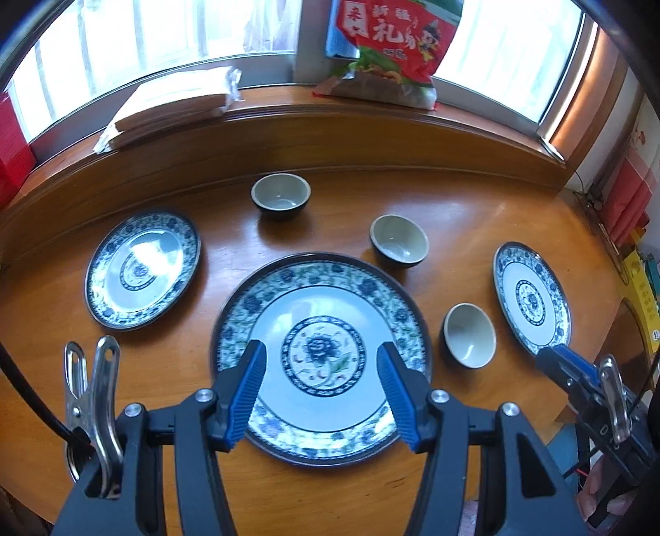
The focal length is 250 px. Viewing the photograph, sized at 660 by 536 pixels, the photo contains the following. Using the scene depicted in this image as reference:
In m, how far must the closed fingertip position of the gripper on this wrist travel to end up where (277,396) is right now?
0.070

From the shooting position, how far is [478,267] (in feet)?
0.860

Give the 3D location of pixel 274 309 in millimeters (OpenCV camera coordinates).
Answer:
(-39, 23, 200)

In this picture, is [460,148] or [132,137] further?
[460,148]

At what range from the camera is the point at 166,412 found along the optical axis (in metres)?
0.067

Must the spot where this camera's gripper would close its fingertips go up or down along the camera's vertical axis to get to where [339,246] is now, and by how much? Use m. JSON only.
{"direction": "up", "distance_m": 0.068}

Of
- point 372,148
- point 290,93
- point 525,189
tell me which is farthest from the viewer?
point 525,189

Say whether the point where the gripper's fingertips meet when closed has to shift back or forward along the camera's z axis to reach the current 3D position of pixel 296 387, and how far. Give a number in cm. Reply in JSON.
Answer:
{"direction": "forward", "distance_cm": 4.4}

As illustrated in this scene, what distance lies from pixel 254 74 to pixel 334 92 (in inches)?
4.89

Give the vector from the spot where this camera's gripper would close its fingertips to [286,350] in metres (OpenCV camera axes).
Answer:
(-0.028, 0.019, 0.057)

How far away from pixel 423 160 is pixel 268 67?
26.6cm

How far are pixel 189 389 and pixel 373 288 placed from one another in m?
0.176

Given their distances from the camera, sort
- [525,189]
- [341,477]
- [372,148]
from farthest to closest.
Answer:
[525,189], [372,148], [341,477]

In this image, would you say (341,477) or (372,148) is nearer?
(341,477)

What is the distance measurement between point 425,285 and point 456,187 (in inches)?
7.86

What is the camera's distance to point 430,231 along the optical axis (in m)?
0.277

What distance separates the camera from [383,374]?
96mm

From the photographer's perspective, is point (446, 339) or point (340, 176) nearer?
point (446, 339)

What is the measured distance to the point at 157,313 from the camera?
18.0 cm

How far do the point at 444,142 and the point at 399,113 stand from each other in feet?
0.324

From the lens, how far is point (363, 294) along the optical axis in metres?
0.216

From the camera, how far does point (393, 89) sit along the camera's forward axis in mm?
239

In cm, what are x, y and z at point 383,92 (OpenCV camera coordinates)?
(7.2, -23.1, 24.4)

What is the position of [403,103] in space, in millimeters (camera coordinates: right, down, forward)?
(104, -232, 265)

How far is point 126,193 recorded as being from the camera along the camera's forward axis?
224 mm

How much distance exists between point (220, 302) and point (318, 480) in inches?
6.65

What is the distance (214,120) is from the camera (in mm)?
206
